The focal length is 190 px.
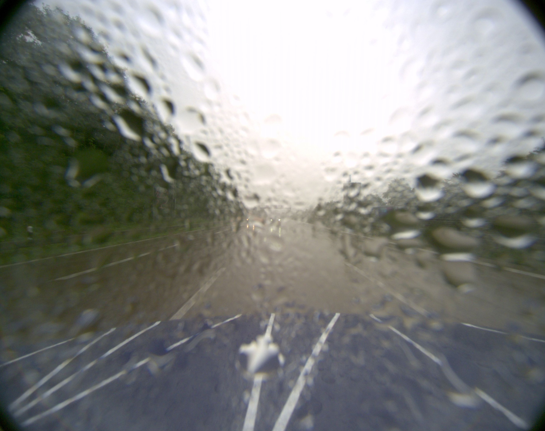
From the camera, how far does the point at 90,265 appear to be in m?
7.10

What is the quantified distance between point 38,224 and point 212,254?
13178 mm

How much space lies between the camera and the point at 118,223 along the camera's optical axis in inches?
712

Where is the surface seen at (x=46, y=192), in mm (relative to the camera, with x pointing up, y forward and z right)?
(1844, 13928, -16484)

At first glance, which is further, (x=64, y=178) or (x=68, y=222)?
(x=64, y=178)

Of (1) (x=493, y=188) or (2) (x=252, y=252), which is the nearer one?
(2) (x=252, y=252)

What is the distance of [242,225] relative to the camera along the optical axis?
34115 mm

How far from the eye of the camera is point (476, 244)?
7020mm

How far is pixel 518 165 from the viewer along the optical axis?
81.5 ft

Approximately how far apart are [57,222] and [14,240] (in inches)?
144

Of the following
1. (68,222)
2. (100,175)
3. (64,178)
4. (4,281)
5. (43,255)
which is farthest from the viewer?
(100,175)

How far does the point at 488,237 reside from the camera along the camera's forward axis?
741 cm

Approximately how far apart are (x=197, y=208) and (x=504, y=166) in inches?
1897

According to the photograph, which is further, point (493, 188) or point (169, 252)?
point (493, 188)

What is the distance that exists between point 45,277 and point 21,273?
1.45 m

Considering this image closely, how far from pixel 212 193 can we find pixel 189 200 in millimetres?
32157

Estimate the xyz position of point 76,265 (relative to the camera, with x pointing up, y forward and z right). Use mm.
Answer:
(-1792, 7265, -7500)

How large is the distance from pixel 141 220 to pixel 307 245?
1947cm

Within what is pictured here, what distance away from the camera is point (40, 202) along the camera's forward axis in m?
12.5

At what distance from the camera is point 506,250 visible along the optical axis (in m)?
6.07

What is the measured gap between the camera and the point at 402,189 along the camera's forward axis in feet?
162

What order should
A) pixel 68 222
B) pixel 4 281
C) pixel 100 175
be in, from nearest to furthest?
1. pixel 4 281
2. pixel 68 222
3. pixel 100 175

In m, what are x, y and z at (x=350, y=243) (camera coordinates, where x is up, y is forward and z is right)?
(-1.49, 11.19, 4.48)
